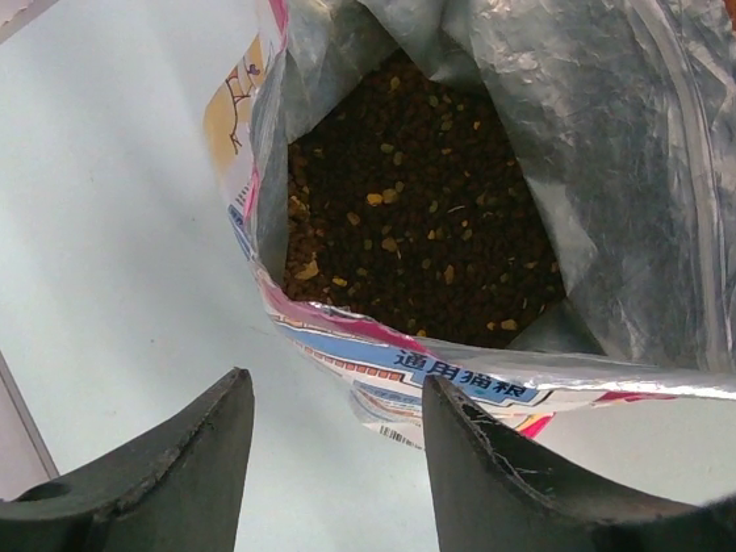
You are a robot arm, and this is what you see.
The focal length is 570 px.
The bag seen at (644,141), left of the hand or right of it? right
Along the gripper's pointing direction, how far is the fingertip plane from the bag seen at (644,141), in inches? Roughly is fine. 4
